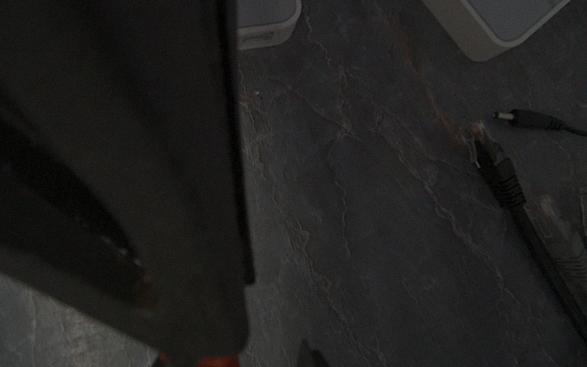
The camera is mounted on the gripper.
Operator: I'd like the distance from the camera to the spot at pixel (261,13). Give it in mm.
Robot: 183
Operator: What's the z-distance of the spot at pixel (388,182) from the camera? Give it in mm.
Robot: 215
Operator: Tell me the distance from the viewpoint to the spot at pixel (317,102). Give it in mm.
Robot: 210
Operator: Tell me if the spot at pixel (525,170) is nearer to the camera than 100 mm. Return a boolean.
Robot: False
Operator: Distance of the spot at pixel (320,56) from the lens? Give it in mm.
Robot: 211
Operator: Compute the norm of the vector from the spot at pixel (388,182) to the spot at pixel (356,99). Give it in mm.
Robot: 42
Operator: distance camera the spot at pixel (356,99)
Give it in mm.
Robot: 213
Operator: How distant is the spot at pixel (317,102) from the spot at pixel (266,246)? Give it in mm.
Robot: 71
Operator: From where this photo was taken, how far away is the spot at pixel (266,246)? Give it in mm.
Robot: 204
